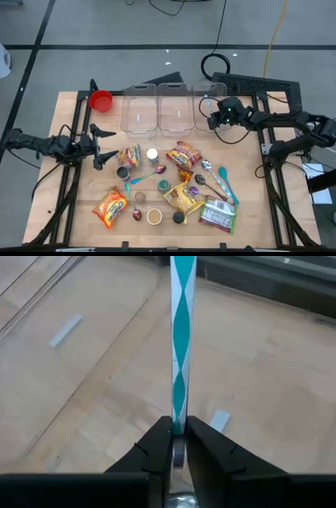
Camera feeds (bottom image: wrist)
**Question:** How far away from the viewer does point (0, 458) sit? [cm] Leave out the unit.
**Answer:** 17.2

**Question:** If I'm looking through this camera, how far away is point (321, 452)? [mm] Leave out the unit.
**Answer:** 138

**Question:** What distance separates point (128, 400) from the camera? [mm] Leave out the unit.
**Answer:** 175

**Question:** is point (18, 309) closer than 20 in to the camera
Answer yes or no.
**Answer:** Yes

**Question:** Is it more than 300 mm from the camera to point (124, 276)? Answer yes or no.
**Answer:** No

